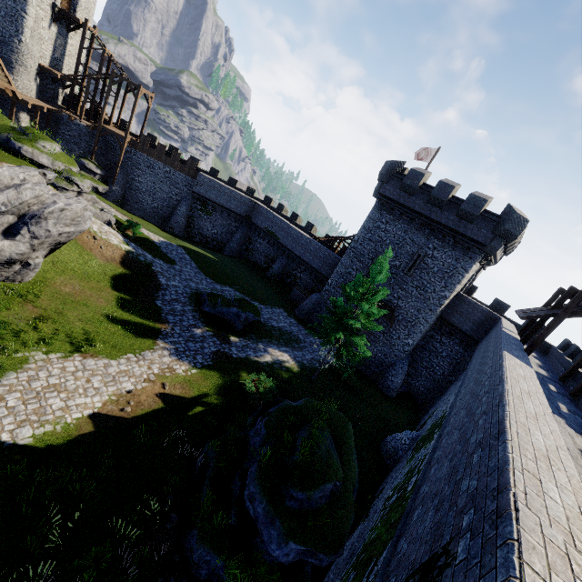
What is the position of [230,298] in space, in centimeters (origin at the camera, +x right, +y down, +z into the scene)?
(-542, 69, 2606)

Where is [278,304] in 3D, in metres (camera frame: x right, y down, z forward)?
(-1.28, 1.38, 30.45)

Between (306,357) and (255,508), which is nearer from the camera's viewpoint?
(255,508)

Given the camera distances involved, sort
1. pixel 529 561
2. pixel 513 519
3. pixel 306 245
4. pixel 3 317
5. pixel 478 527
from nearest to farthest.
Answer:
pixel 529 561, pixel 513 519, pixel 478 527, pixel 3 317, pixel 306 245

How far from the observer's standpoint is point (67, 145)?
34594 millimetres

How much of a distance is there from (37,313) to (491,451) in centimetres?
1844

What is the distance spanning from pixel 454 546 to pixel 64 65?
172 ft

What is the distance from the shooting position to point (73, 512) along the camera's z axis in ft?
29.9

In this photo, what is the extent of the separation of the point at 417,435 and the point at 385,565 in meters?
16.0

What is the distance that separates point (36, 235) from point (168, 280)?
9752 millimetres

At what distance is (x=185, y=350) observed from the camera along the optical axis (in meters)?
17.6

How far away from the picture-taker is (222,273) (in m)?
30.1

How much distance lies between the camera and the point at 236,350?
19.9m

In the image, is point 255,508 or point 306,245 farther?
point 306,245

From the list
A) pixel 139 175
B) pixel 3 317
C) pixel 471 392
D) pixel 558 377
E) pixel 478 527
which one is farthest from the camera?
pixel 139 175

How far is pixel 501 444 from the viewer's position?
388cm

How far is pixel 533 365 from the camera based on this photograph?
16.7 meters

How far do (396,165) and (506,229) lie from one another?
32.7ft

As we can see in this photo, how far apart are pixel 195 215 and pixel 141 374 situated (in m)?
30.0

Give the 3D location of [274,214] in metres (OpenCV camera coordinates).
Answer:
(-2.17, -9.92, 37.56)

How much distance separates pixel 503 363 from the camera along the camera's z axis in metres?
8.08

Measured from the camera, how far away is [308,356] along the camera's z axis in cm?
2422

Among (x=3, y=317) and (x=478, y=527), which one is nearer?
(x=478, y=527)
